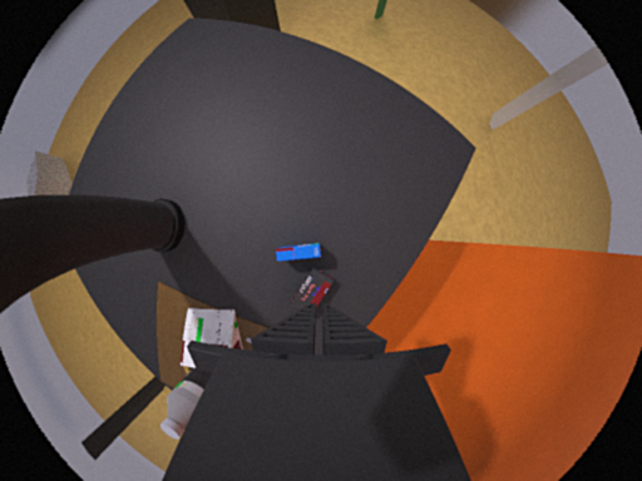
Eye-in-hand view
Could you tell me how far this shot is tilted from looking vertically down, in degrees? ~2 deg.
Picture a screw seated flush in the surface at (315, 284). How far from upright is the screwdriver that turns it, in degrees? ~0 deg.
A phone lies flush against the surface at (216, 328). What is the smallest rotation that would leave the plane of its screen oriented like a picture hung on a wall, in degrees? ~51 deg.
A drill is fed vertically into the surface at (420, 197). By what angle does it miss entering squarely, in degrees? ~0 deg.
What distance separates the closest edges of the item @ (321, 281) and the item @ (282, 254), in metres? ~0.017 meters.
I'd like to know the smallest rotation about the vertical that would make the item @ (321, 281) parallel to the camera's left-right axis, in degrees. ~58 deg.
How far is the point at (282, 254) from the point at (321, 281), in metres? ~0.065 meters.
